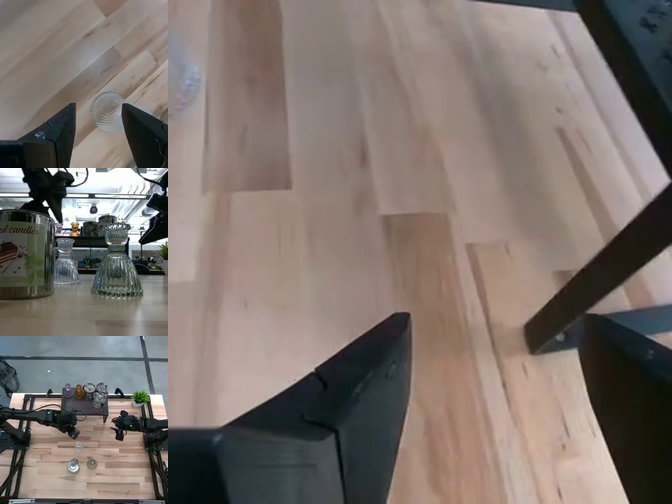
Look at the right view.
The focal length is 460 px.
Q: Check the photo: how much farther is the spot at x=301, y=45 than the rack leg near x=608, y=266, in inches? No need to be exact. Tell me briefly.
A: 6 inches behind.
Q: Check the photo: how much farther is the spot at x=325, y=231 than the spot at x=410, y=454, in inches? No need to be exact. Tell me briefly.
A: 2 inches behind.
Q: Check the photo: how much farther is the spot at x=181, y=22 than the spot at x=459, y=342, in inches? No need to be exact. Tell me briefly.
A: 3 inches behind.
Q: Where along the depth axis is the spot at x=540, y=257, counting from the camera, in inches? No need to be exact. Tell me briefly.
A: Depth: 10 inches.
